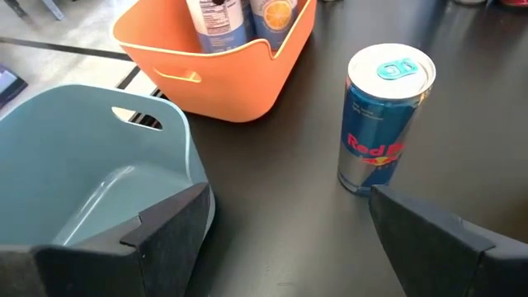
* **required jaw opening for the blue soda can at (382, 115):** 5 cm
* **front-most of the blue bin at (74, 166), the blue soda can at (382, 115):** the blue soda can
